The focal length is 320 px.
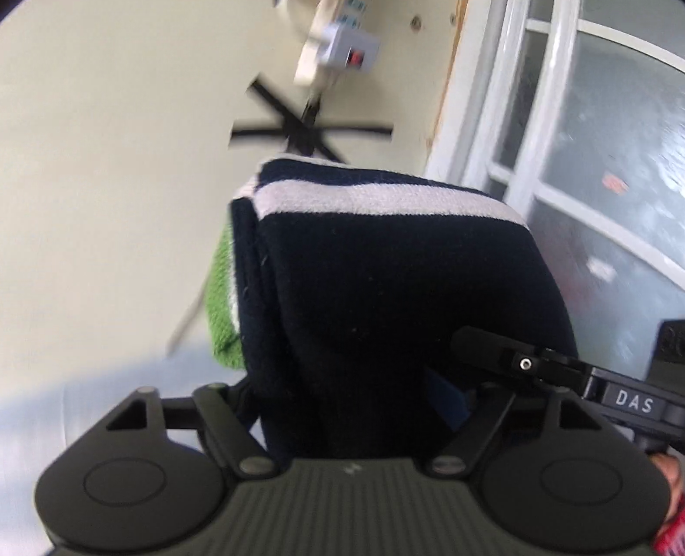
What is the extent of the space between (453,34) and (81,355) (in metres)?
0.677

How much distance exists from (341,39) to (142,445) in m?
0.309

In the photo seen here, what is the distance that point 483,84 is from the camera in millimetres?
413

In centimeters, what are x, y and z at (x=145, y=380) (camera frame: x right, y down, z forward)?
(-22.8, 11.5, 31.1)

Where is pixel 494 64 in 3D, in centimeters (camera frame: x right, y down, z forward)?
(23.7, -34.4, 39.1)

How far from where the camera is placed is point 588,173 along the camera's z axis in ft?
1.052

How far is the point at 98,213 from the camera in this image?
233 mm

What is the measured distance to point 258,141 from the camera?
0.309 meters

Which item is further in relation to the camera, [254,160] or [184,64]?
[254,160]

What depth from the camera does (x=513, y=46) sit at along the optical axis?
355 mm

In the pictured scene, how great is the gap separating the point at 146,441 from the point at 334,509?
0.046 metres

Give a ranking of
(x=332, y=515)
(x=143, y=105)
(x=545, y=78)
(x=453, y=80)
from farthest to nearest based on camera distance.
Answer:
(x=453, y=80), (x=545, y=78), (x=143, y=105), (x=332, y=515)

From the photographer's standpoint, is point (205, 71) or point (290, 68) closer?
point (205, 71)

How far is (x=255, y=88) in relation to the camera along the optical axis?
0.276 m

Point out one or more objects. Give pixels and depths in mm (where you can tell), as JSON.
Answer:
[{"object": "power strip", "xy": [340, 47], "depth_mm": 238}, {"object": "window", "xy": [605, 168]}, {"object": "folded knit garment", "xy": [388, 290]}]

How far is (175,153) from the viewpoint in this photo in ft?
0.854

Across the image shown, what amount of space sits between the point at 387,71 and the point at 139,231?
352 mm

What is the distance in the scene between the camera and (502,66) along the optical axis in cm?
38.0
